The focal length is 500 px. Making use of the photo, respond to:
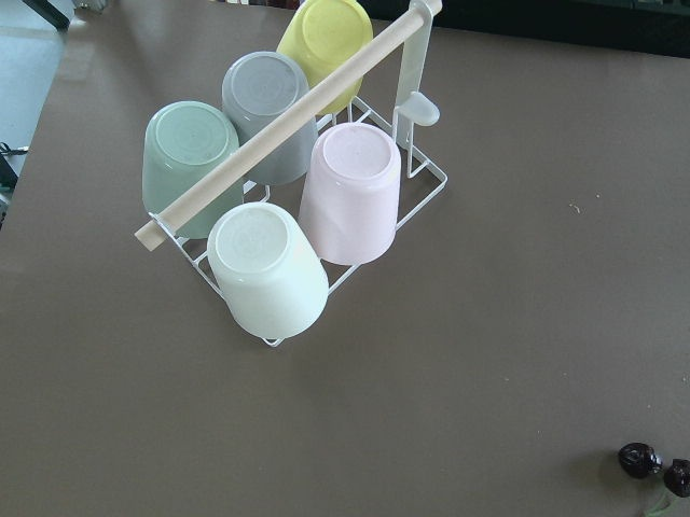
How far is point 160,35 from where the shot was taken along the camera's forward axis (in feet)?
1.740

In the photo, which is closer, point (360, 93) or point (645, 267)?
point (645, 267)

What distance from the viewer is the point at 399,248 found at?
1.534ft

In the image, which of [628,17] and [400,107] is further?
[628,17]

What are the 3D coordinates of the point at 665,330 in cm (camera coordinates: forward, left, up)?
(44.9, -28.7, -6.2)

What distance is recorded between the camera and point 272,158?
37.0 centimetres

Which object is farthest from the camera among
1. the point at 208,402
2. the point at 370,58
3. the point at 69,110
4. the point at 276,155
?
the point at 69,110

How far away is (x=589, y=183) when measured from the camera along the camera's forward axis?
0.490m

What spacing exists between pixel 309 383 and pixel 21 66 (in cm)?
160.6

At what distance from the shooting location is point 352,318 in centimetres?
44.7

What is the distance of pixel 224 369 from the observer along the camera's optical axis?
1.419 ft

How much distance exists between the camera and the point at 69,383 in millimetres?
427

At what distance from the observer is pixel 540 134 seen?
19.90 inches

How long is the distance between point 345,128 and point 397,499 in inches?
11.52

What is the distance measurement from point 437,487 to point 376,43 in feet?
1.114

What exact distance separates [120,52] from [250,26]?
13.9cm

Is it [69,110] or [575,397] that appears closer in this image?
[575,397]

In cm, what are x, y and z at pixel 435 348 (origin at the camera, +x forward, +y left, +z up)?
(44.1, -7.8, -7.7)

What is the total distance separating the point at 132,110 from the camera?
0.504 metres

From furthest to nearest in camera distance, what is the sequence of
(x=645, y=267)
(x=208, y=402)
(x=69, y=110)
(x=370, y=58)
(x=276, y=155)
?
1. (x=69, y=110)
2. (x=645, y=267)
3. (x=208, y=402)
4. (x=276, y=155)
5. (x=370, y=58)

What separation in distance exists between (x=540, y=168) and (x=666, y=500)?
0.308m

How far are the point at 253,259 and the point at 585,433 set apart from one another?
322 millimetres

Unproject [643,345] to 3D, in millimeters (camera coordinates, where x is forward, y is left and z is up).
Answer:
(445, -264, -75)
